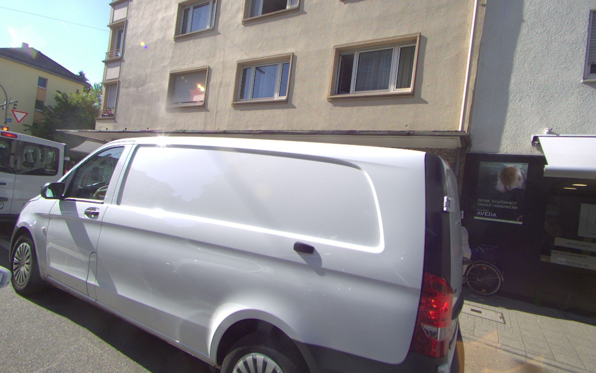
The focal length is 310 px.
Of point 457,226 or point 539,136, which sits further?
point 539,136

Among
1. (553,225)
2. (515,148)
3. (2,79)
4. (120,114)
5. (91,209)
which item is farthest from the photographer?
(2,79)

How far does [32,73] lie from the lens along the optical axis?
124 ft

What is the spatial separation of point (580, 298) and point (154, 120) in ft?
46.3

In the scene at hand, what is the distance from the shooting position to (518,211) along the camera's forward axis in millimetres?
6150

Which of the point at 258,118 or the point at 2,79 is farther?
the point at 2,79

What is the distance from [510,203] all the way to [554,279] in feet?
5.06

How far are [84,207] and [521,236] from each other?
7.27m

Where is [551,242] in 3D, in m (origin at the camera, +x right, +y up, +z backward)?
(7.11, -1.50, -8.54)

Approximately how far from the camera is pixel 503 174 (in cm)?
637

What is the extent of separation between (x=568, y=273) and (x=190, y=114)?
11.8 meters

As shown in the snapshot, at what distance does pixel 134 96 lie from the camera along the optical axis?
13.8 meters

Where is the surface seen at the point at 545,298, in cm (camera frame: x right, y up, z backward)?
(473, -206, -579)

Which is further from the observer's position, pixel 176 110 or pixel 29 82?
pixel 29 82

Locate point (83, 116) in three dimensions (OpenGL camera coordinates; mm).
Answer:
(-23710, 7459, -34184)

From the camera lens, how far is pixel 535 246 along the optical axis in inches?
236

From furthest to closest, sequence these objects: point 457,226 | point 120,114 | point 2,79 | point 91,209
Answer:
point 2,79 → point 120,114 → point 91,209 → point 457,226

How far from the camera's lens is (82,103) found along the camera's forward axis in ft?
121

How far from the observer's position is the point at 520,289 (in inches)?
236

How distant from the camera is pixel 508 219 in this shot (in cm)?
623

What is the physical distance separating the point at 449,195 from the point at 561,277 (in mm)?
6167

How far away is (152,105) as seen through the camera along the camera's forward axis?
43.0 ft

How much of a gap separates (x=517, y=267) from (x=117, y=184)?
7035 millimetres
